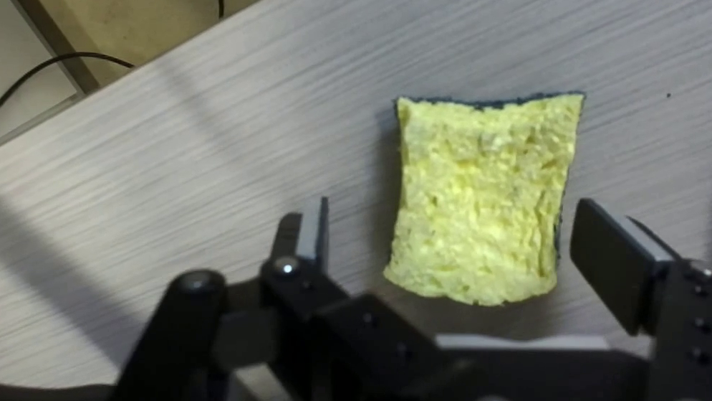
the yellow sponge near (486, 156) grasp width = 4.5 centimeters
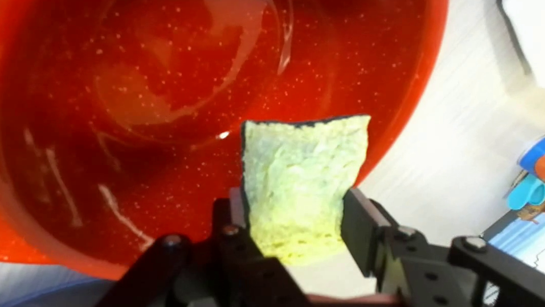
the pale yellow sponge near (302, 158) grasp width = 4.5 centimeters
